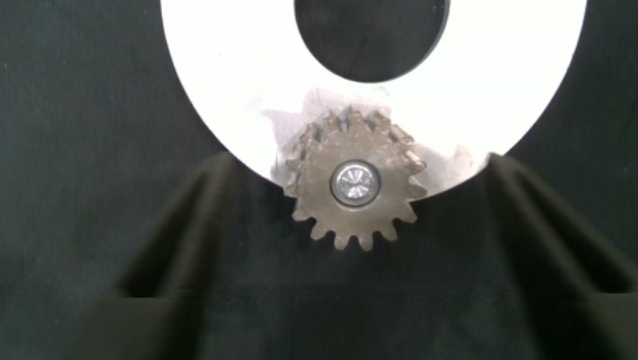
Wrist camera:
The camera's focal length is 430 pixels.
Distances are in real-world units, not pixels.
How distant is point (204, 80) from point (85, 13)?
Answer:
2.0 inches
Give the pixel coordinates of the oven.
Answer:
This image doesn't seem to have an oven in it.
Locate the planetary gear with one point.
Answer:
(353, 193)
Report the depth value at point (417, 45).
Answer:
5.8 inches
